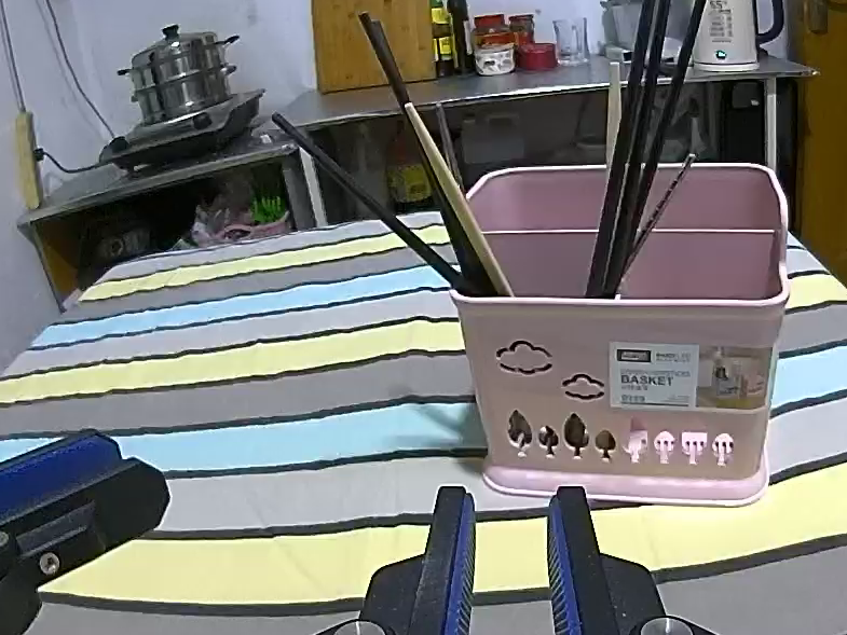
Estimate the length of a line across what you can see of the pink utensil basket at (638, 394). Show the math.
True size ≈ 13.5 cm
Opposite edges: (463, 334), (778, 334)
Size in the image = 778 - 463 = 315 px
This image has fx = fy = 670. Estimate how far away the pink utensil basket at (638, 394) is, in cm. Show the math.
Depth = focal length · true size / size in the image = 670 · 13.5 / 315 = 28.7 cm
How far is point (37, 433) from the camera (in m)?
0.423
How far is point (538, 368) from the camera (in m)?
0.293
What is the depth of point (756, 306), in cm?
25.0
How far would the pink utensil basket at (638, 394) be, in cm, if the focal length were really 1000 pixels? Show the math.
Depth = focal length · true size / size in the image = 1000 · 13.5 / 315 = 42.9 cm
